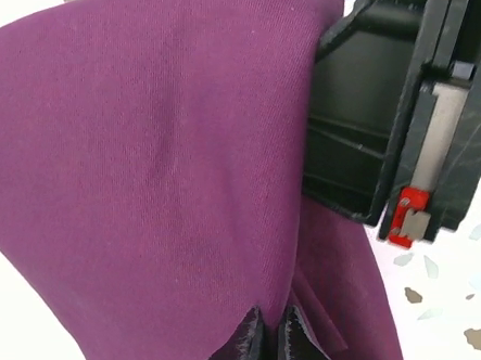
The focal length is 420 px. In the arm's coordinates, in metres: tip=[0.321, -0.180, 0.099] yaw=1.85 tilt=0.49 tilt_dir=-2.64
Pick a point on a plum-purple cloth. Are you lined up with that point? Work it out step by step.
Plum-purple cloth: pixel (125, 124)
Where the gripper would land: (289, 267)
Error right in the picture ≈ -0.065 m
Error up in the picture ≈ 0.058 m
Picture right, in the arm's axes = (cos(yaw), sin(yaw)) = (cos(1.85), sin(1.85)) = (-0.276, 0.961)
Picture up, in the arm's axes = (-sin(yaw), cos(yaw)) = (-0.961, -0.276)
Move = error right × picture right + error up × picture up = -0.065 × (-0.276, 0.961) + 0.058 × (-0.961, -0.276) = (-0.038, -0.078) m
Goal = tip + move = (0.321, -0.180) + (-0.038, -0.078) = (0.283, -0.258) m
Length of the move = √((-0.038)² + (-0.078)²) = 0.087 m
Lined up (within 0.02 m)? 0.087 ≥ 0.02, so no
